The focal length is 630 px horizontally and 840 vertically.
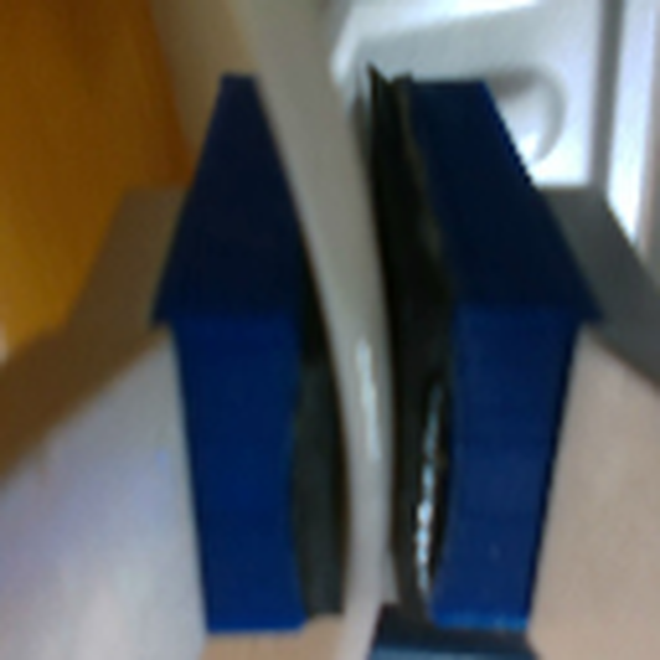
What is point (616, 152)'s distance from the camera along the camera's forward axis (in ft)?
0.68

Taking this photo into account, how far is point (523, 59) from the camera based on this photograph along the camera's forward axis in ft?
0.66

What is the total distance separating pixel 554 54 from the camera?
202mm

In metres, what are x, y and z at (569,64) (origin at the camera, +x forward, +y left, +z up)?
(0.203, -0.076, 0.063)

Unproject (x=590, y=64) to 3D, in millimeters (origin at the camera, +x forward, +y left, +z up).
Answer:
(202, -81, 62)

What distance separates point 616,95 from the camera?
200 millimetres

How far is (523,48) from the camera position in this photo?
19.9cm

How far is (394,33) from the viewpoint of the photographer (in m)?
0.20

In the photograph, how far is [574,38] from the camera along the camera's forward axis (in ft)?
0.66

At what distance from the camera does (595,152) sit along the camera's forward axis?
20.7 cm

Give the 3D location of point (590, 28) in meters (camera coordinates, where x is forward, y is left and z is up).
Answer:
(0.198, -0.080, 0.069)

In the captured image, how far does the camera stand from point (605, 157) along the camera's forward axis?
0.677 feet
